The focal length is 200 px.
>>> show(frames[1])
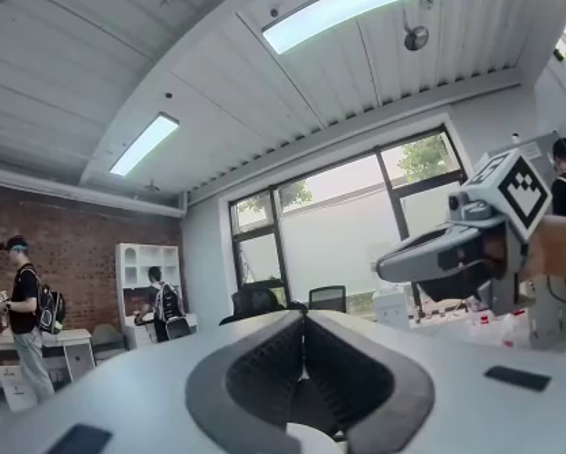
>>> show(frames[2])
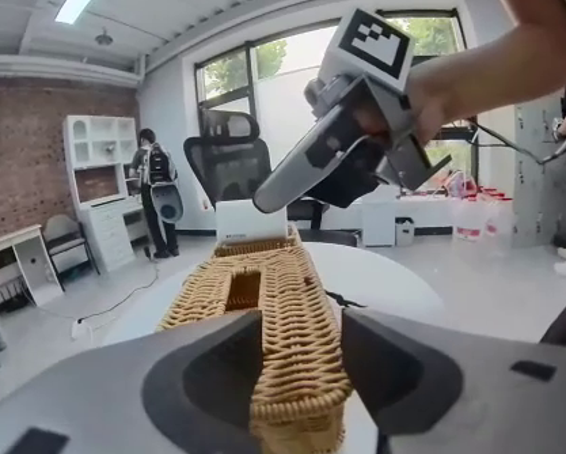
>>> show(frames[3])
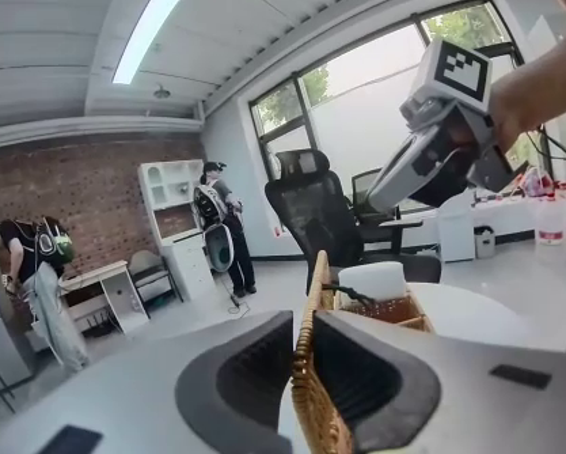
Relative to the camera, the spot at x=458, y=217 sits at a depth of 5 ft.
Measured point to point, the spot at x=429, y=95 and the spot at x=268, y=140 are 10 ft apart.
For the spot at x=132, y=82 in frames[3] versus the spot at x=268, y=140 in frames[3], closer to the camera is the spot at x=132, y=82 in frames[3].
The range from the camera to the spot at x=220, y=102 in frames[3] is 9 ft.
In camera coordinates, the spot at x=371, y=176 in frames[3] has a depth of 7 ft.
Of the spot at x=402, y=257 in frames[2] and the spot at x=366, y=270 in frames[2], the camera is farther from the spot at x=402, y=257 in frames[2].
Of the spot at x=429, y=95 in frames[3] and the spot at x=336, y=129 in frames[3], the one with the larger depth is the spot at x=336, y=129 in frames[3].
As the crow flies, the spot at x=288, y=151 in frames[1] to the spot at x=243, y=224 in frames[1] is 5 ft.
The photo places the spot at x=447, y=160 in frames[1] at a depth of 7 ft.
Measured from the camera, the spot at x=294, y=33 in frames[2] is 6 ft away.
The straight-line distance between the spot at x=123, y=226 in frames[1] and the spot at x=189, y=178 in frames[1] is 4 ft.
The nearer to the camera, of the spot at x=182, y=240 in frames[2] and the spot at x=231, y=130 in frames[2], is the spot at x=231, y=130 in frames[2].
